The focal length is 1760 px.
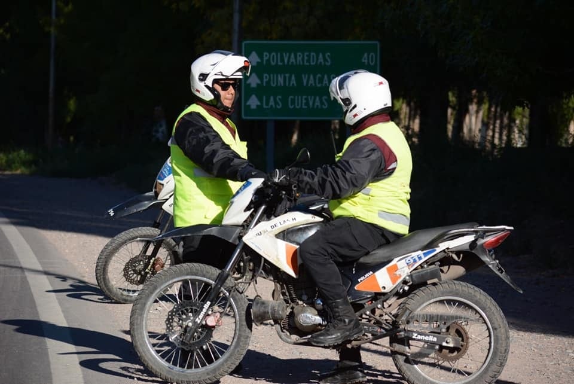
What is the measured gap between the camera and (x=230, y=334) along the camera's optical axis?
11.1 metres

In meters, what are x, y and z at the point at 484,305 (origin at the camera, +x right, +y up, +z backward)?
(1.16, -0.67, -10.32)

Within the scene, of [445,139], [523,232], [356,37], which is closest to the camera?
[523,232]

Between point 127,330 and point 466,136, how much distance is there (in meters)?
29.9

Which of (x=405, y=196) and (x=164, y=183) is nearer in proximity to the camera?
(x=405, y=196)

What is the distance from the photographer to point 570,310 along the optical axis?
16735mm

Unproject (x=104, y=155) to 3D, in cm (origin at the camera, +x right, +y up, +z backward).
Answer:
(-684, 138, -6582)

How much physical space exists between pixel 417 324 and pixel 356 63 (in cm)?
1815

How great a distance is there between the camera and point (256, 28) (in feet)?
162

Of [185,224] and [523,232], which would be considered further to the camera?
[523,232]

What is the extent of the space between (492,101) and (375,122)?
27.4m

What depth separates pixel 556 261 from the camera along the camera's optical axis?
21248mm

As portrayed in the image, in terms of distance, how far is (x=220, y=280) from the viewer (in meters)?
10.7

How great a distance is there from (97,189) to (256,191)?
3856 cm

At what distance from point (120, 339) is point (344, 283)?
12.1 ft

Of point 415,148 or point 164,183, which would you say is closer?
point 164,183

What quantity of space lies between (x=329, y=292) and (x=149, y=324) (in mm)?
1280

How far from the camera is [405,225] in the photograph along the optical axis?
1072 cm

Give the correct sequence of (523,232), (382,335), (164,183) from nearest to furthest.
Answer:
1. (382,335)
2. (164,183)
3. (523,232)

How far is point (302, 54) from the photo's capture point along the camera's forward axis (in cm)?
2882

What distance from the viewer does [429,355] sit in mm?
10596

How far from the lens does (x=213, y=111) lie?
11360 millimetres

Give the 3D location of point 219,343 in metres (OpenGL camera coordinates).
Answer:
(-0.46, -1.02, -11.89)
